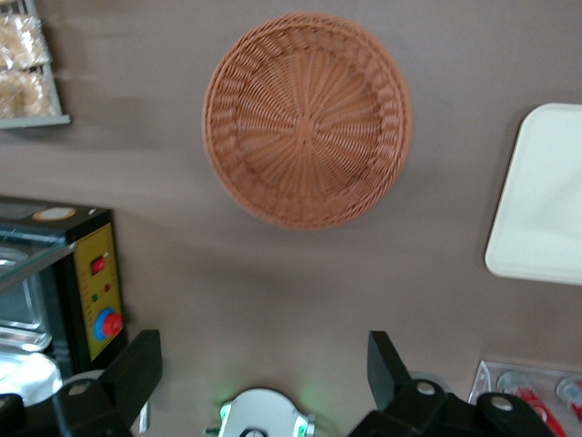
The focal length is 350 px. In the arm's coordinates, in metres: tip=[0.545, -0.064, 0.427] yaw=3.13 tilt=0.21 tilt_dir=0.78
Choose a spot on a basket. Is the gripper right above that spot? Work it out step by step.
Basket: at (308, 118)
Going straight down, the gripper lands at: (323, 174)
Gap right in the image ≈ -0.023 m
Gap up in the image ≈ 0.085 m
Image right, in the arm's axes = (cos(yaw), sin(yaw)) = (cos(3.13), sin(3.13)) = (-1.000, 0.012)
Image up, in the arm's axes = (-sin(yaw), cos(yaw)) = (-0.012, -1.000)
Move = gap right × image right + gap up × image up = -0.023 × (-1.000, 0.012) + 0.085 × (-0.012, -1.000) = (0.022, -0.085) m
Target = tip + move = (0.545, -0.064) + (0.022, -0.085) = (0.567, -0.149) m
Distance to move = √(0.022² + (-0.085)²) = 0.088 m
Lined up (within 0.02 m)? 0.088 ≥ 0.02, so no
